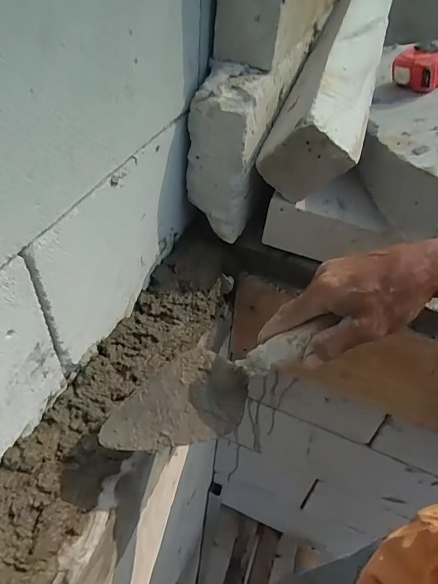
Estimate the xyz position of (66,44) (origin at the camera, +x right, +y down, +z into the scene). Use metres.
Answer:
(-0.104, -0.169, 0.298)

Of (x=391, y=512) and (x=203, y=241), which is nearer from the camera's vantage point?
(x=203, y=241)

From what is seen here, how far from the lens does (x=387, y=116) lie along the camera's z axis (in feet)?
1.889

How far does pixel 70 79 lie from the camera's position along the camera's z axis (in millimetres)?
307

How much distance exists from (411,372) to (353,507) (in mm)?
524

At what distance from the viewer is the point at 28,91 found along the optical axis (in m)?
0.277

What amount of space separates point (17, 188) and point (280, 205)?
1.160 feet

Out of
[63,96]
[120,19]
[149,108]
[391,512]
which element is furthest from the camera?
[391,512]

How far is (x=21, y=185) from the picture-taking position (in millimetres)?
297

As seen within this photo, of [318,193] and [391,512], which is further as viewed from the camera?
[391,512]

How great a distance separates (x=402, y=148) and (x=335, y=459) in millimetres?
655

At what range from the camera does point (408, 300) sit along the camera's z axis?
319 millimetres

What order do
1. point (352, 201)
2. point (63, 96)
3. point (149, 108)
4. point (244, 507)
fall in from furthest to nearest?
point (244, 507)
point (352, 201)
point (149, 108)
point (63, 96)

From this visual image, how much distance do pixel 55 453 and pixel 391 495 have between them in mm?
773

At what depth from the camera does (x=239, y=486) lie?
116.8 cm

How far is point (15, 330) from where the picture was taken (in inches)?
13.30

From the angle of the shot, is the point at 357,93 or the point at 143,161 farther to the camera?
the point at 357,93

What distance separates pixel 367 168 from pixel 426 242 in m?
0.190

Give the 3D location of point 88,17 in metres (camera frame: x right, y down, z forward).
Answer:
(-0.092, -0.193, 0.307)

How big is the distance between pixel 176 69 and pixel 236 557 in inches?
53.28

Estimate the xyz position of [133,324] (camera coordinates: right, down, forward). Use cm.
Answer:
(-9.9, 3.7, 50.1)

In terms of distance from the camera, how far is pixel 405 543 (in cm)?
44.1

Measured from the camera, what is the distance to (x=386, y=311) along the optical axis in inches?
12.71
